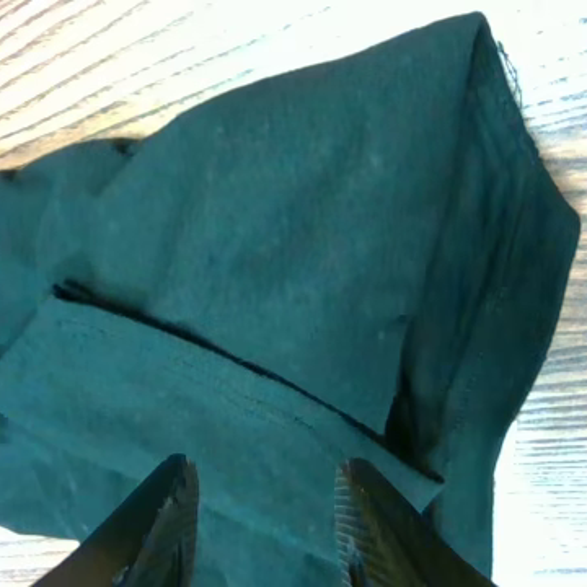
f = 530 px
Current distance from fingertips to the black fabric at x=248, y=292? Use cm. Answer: about 9.0 centimeters
